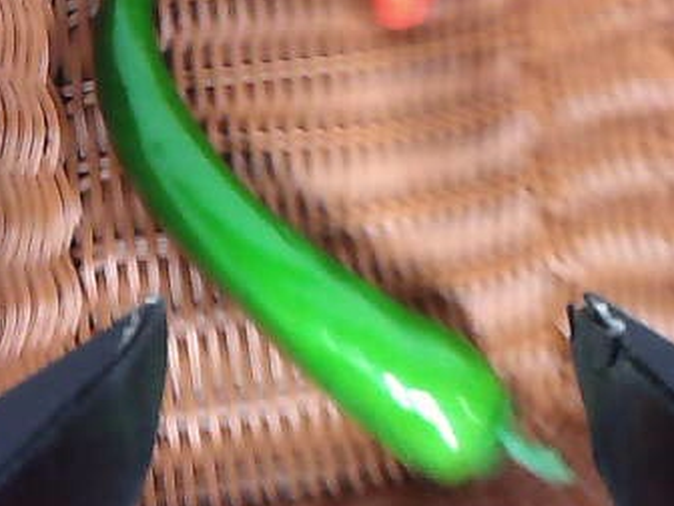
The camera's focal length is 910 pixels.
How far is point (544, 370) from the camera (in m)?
0.254
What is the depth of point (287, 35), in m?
0.268
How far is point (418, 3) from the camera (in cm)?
26.2
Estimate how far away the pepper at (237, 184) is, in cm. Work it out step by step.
Actual span ~ 15.2 cm
Opposite edges: (101, 14), (472, 478)
Apparent span = sqrt((472 - 101)**2 + (478 - 14)**2) = 594 px
Depth = focal length * actual span / apparent span = 910 * 15.2 / 594 = 23.3 cm
